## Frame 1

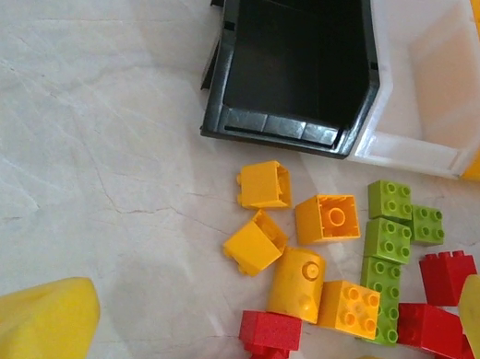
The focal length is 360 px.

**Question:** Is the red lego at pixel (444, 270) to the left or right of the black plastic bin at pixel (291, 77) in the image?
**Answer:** right

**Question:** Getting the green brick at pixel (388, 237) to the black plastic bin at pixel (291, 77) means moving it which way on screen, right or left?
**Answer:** left

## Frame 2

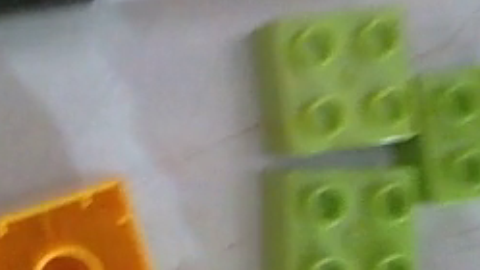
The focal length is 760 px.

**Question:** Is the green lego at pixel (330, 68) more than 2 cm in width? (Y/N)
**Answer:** Y

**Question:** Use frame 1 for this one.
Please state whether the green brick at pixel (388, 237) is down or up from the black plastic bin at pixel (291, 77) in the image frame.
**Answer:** down

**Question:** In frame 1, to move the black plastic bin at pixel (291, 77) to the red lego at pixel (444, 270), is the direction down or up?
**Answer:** down

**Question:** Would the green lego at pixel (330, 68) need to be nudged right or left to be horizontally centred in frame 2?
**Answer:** left

